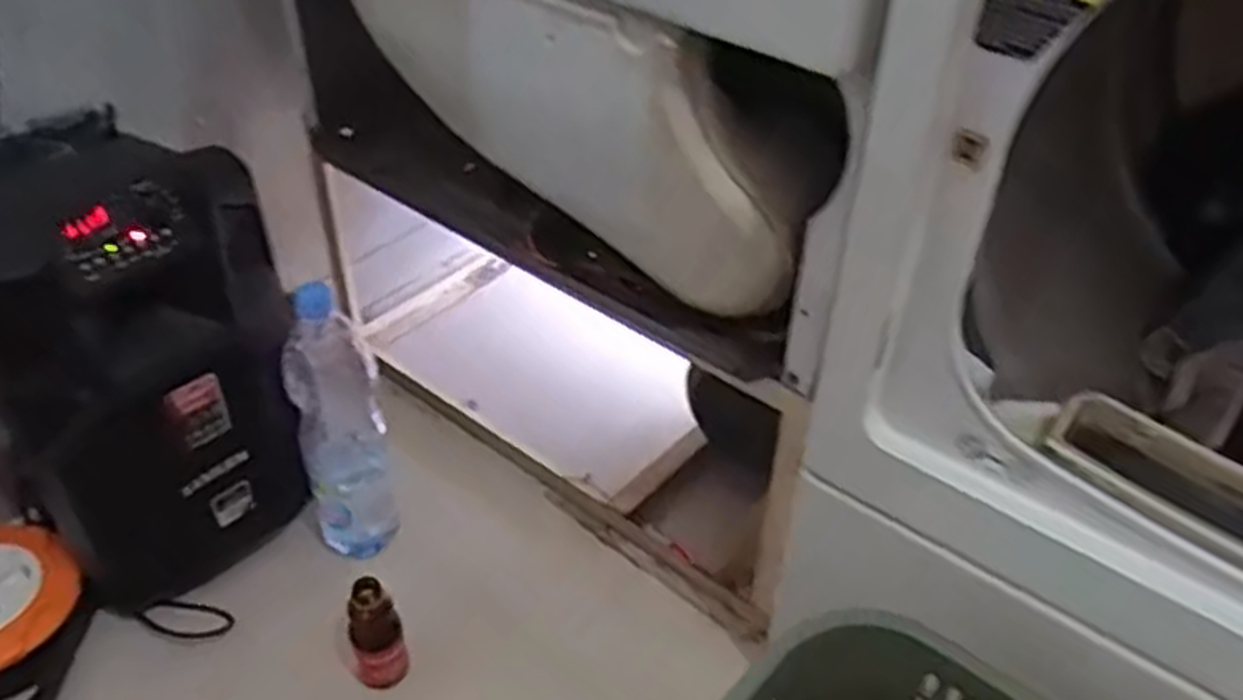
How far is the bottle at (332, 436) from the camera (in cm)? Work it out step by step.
Opposite edges: (311, 281), (367, 557)
True span ≈ 32.4 cm
Span in pixels = √((367 - 311)² + (557 - 281)²) = 282 px
Focal length ≈ 1000 px
Distance from the camera = focal length · true span / span in pixels = 1000 · 32.4 / 282 = 114.9 cm
